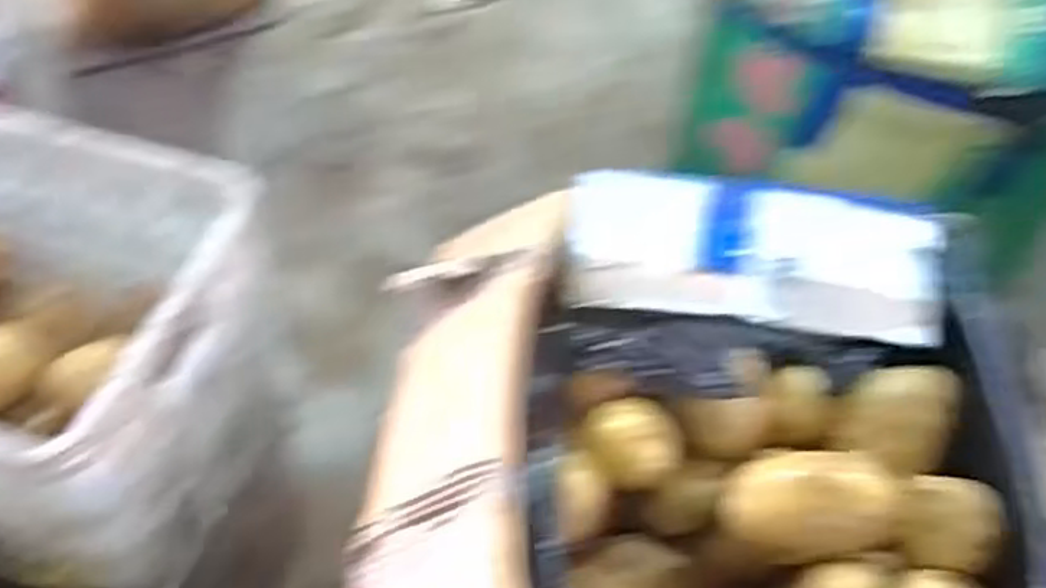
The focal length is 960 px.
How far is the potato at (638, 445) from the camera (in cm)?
70.6
